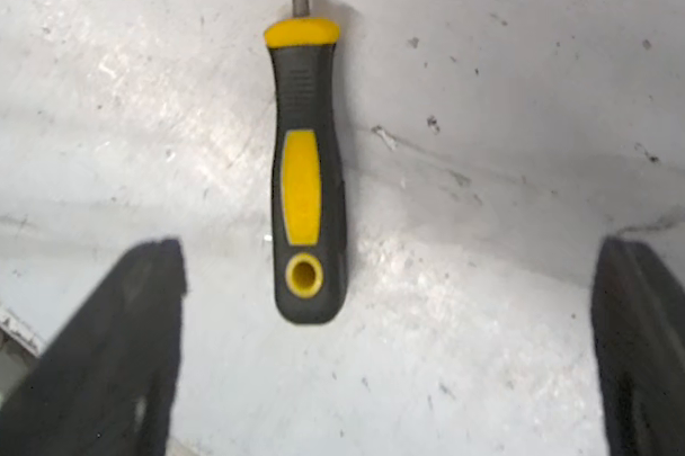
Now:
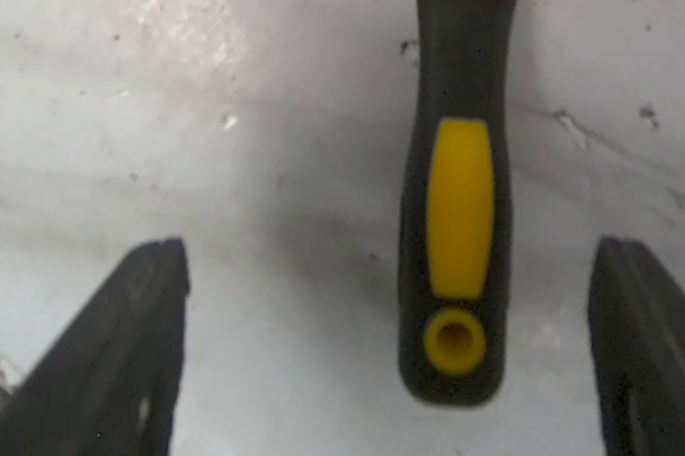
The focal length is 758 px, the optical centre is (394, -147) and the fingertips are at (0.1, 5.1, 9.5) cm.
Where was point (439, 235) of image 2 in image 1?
[290, 205]
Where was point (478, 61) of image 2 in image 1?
[307, 91]
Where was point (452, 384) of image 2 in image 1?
[306, 305]
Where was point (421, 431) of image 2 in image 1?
[306, 360]
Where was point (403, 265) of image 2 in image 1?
[272, 229]
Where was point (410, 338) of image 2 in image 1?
[278, 276]
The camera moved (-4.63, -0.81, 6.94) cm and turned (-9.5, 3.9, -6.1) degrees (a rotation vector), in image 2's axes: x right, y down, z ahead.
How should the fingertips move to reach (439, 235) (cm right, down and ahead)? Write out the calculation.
Same point in image 1: (290, 205)
Lens distortion: small
With the camera's turn undone = (290, 205) rotated by (9.5, -3.9, 6.1) degrees = (216, 51)
Parallax in x = 216 - 439 = -223 px
Pixels from centre = 216 - 394 = -178 px
Depth = (focal length · move right - pixels from centre · move ahead) / parallax = (758 · (-4.63) - (-178) · 6.94) / (-223) = (-3509.54 - (-1235.32)) / (-223) = -2274.22 / (-223) = 10.2 cm
Right of the camera ≈ 0.6 cm
Down from the camera ≈ 4.8 cm
From the fingertips = (right, down, depth) - fingertips = (0.6, 4.8, 10.2) - (0.1, 5.1, 9.5) = (0.5, -0.3, 0.7) cm
Between the fingers? maybe
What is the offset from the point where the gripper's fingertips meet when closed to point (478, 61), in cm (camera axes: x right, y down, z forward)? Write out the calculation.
Same point in image 1: (307, 91)
Lens distortion: small
With the camera's turn undone = (307, 91) rotated by (9.5, -3.9, 6.1) degrees = (241, -52)
Parallax in x = 241 - 478 = -237 px
Pixels from centre = 241 - 394 = -153 px
Depth = (focal length · move right - pixels from centre · move ahead) / parallax = (758 · (-4.63) - (-153) · 6.94) / (-237) = (-3509.54 - (-1061.82)) / (-237) = -2447.72 / (-237) = 10.3 cm
Right of the camera ≈ 1.1 cm
Down from the camera ≈ 2.6 cm
From the fingertips = (right, down, depth) - fingertips = (1.1, 2.6, 10.3) - (0.1, 5.1, 9.5) = (1.0, -2.5, 0.8) cm
Between the fingers? no
